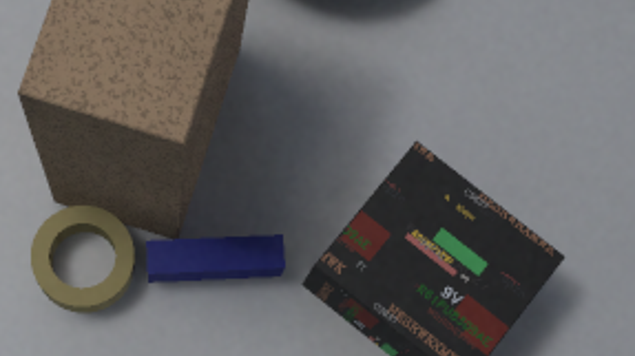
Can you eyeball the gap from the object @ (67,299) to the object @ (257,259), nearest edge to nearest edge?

0.6 cm

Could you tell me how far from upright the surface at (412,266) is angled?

90°

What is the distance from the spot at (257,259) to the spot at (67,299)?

9.3 cm

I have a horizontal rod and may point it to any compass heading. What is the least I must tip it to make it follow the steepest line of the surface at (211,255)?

0°

